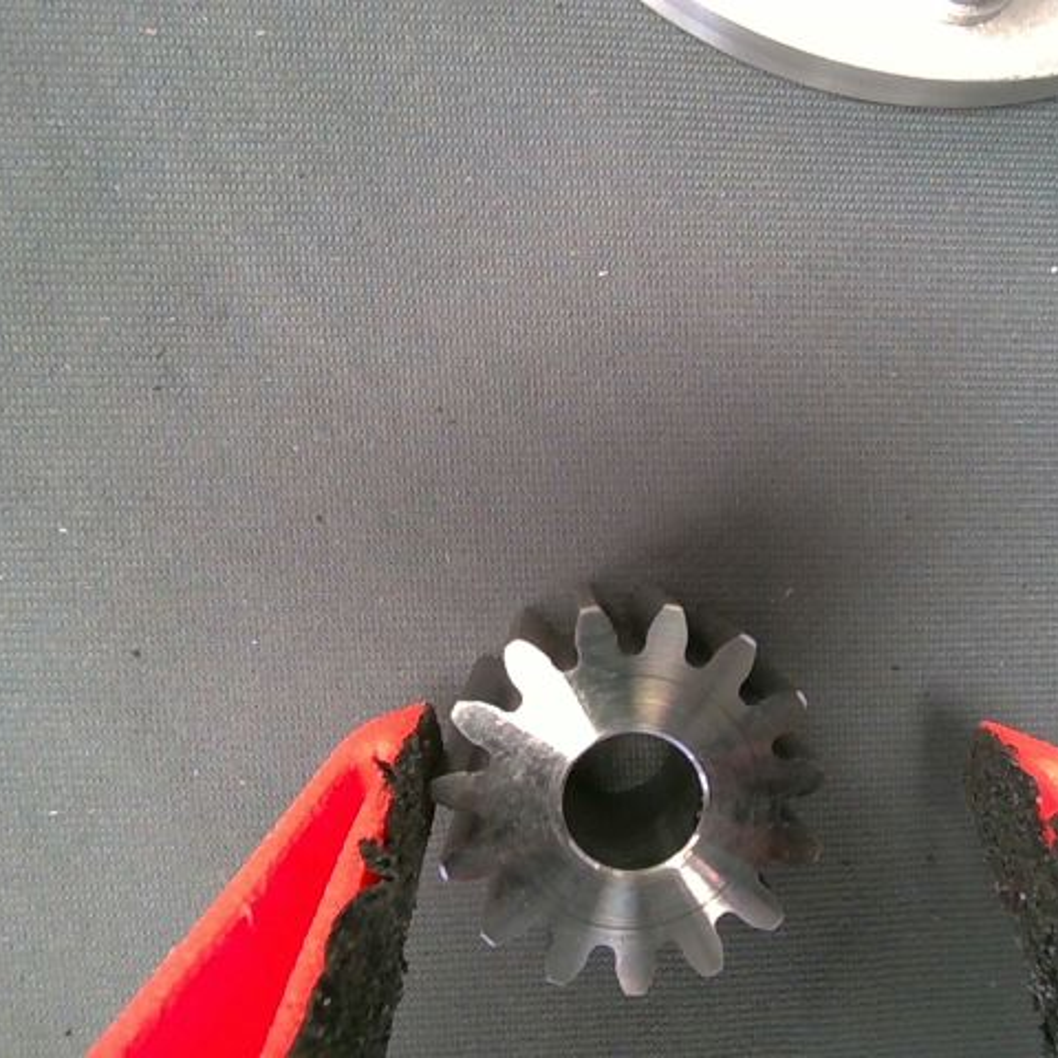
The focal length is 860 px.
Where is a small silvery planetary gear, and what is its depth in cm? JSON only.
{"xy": [624, 816], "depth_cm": 9.9}
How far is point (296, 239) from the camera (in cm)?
10.5
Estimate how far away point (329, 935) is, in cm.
6.7
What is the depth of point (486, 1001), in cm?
11.1
